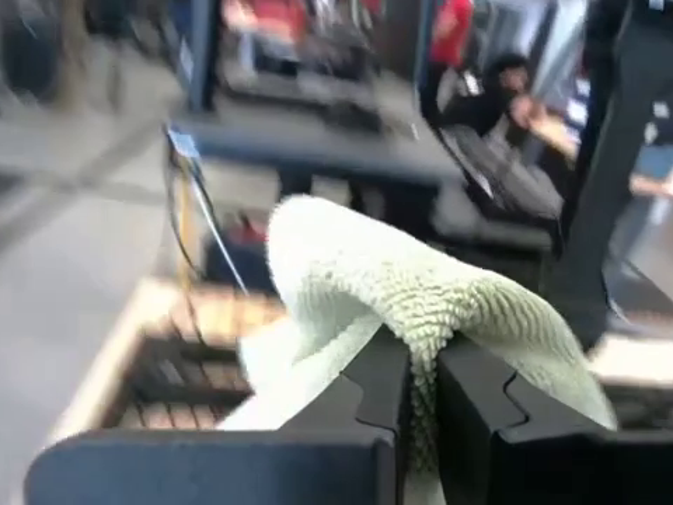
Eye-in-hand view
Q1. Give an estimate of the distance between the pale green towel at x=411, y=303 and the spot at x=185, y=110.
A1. About 73 centimeters.

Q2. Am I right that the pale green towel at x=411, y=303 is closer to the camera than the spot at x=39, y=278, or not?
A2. Yes.

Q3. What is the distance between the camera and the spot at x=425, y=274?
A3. About 10 centimeters.

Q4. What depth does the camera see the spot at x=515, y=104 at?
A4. About 262 centimeters.

